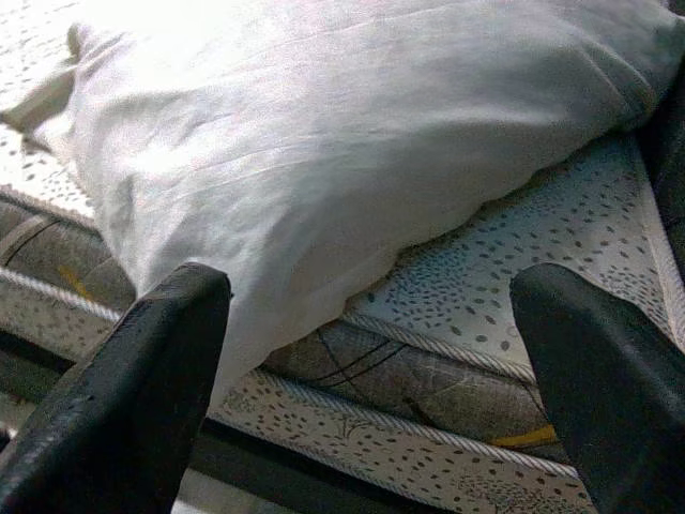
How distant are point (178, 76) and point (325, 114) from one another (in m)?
0.09

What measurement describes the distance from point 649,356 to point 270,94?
20.1 cm

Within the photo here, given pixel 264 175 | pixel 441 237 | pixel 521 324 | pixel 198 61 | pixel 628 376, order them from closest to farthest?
pixel 628 376 < pixel 521 324 < pixel 264 175 < pixel 198 61 < pixel 441 237

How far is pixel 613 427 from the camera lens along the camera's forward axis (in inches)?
2.72

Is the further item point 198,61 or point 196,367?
point 198,61

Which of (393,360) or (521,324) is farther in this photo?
(393,360)

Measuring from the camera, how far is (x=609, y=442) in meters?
0.07

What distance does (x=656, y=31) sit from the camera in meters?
0.39

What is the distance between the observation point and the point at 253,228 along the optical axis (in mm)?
201

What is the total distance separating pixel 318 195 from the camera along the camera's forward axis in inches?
8.15

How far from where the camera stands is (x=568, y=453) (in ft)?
0.28

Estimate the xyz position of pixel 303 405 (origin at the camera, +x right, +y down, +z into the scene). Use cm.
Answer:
(-3.0, 11.5, 33.2)

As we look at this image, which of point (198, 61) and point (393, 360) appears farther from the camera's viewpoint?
point (393, 360)

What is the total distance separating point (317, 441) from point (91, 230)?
250 millimetres

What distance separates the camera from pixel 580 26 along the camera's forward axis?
32.0 centimetres

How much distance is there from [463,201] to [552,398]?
0.688ft

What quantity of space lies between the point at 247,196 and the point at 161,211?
49mm

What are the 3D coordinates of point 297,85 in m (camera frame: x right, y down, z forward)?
(-0.024, -0.087, 0.223)

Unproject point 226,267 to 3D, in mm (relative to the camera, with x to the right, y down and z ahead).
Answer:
(-54, 6, 202)

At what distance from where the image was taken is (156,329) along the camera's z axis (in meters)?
0.07

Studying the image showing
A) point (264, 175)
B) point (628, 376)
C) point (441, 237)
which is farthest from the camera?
point (441, 237)

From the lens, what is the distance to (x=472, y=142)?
0.25 metres

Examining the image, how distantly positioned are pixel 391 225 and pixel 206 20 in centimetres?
17.0
